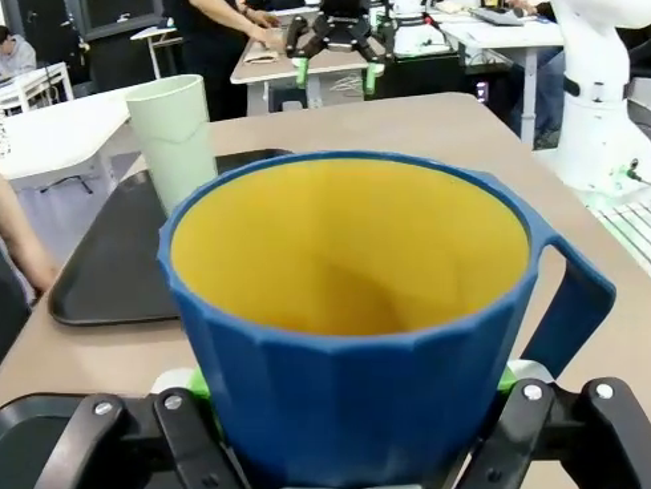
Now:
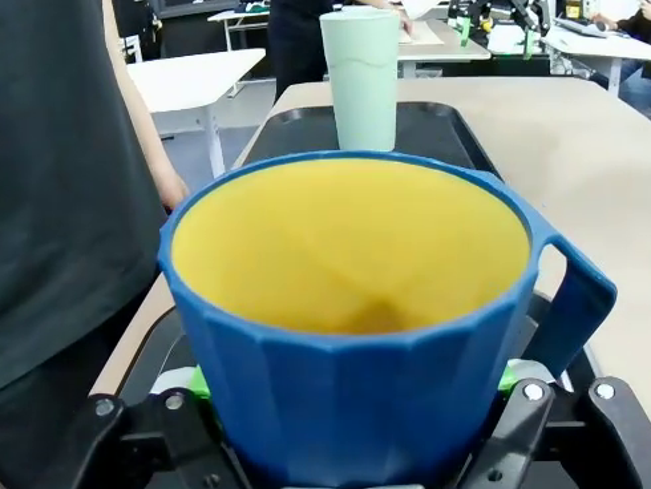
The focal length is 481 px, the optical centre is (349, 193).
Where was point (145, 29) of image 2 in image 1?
[73, 54]
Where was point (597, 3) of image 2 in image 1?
out of view
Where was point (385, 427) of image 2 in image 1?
on the gripper
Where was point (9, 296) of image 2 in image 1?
out of view
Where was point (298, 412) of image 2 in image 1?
on the gripper
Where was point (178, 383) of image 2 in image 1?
on the gripper
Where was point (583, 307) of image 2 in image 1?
on the gripper
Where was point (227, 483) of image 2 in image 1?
on the gripper
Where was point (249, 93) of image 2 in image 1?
hidden
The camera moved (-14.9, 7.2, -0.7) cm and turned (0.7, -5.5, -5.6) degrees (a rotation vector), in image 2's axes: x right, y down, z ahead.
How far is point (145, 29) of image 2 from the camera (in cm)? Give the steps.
Match in image 1: (73, 54)
Lens distortion: too large to triangulate
Depth by eye ≈ 457.2 cm
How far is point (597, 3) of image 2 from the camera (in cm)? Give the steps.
Match in image 1: out of view, so can't triangulate
Depth by eye ≈ 417.2 cm
